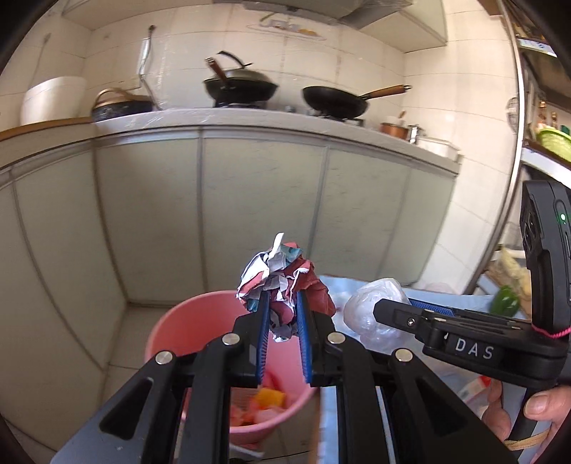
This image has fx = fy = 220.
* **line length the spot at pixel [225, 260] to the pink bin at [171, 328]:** 0.510 metres
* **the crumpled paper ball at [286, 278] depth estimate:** 0.132 metres
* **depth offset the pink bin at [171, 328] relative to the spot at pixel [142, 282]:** -0.464 metres
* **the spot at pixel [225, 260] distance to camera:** 0.774 metres
